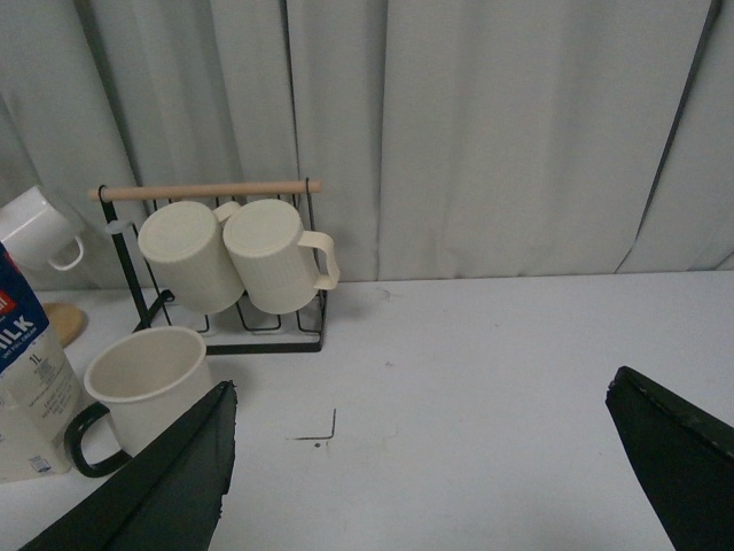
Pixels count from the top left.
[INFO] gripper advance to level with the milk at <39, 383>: 19.5cm
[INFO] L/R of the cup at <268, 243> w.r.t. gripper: left
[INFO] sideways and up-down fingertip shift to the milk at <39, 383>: left 27.1cm, then down 18.3cm
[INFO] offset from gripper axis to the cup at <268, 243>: left 10.0cm, then down 11.2cm
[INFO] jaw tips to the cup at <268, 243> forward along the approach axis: 30.6cm
